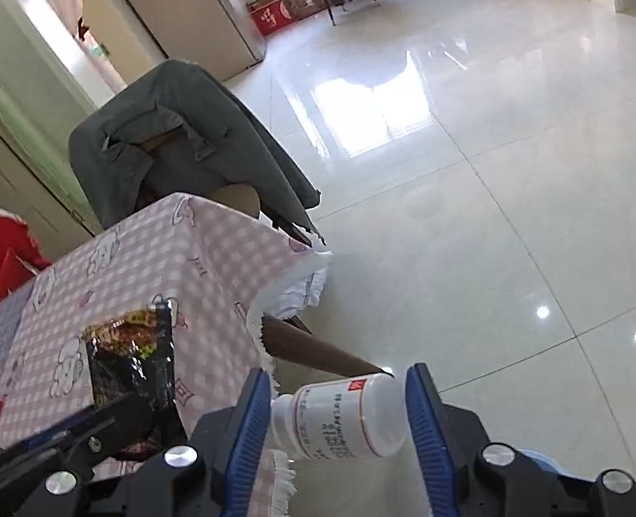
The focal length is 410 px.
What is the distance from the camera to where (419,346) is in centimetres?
100.4

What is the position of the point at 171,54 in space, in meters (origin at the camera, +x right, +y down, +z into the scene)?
(-1.301, -1.800, 3.149)

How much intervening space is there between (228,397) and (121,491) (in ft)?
1.002

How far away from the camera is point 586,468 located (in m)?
0.628

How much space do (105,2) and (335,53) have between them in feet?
6.111

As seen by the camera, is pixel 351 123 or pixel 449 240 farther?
pixel 351 123

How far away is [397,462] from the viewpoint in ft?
2.748

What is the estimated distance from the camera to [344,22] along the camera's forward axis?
312.0 cm

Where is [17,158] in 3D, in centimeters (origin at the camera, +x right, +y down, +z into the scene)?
(-174.6, -59.6, 186.3)

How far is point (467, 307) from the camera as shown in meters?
1.013

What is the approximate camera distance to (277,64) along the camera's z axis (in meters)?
3.051

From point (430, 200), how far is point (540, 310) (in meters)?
0.555

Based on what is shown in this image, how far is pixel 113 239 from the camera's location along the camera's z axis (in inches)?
19.85

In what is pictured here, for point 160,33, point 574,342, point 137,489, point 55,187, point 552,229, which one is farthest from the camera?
point 160,33

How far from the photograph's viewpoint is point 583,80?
1389mm

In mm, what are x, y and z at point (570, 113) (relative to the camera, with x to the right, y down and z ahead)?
(964, -571, 1300)

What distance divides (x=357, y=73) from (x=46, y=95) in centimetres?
180.3

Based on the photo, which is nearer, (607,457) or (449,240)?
(607,457)

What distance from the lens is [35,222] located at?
6.894 ft

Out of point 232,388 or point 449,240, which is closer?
point 232,388

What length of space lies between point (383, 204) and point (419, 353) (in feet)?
1.972

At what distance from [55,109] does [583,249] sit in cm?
249.7

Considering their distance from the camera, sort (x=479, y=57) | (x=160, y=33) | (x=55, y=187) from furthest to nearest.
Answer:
(x=160, y=33), (x=55, y=187), (x=479, y=57)
